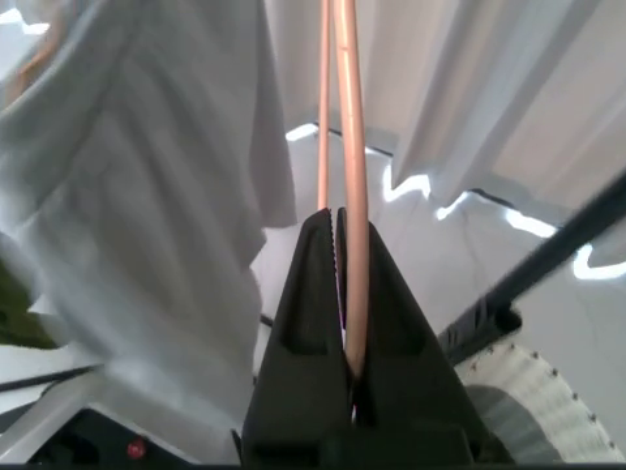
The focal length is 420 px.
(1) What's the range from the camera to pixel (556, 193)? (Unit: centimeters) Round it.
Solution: 120 cm
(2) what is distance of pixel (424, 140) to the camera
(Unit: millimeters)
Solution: 1207 mm
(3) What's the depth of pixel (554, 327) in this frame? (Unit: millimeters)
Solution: 1192 mm
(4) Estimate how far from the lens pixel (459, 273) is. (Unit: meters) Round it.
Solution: 1.24 m
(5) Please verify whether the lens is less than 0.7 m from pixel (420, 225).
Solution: no
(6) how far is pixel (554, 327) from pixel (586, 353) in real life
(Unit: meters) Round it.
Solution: 0.10 m
